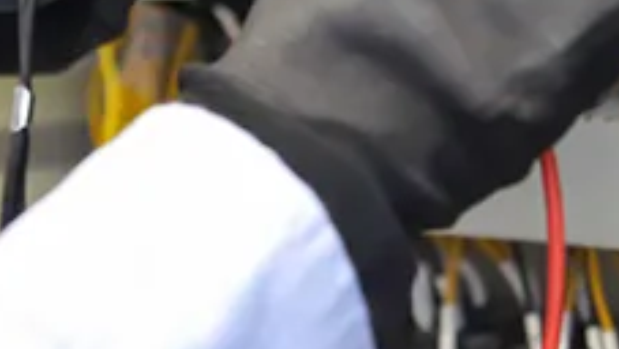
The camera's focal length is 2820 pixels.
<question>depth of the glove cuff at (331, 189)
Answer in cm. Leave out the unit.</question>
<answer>70.1</answer>
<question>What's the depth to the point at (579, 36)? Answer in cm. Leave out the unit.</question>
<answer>72.1</answer>
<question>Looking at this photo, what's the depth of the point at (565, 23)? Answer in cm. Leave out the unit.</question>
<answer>72.1</answer>
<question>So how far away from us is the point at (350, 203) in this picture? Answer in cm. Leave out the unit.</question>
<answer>70.2</answer>
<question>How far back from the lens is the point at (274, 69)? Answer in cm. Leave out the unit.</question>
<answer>72.4</answer>
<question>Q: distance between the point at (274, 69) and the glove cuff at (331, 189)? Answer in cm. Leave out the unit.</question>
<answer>3.9</answer>
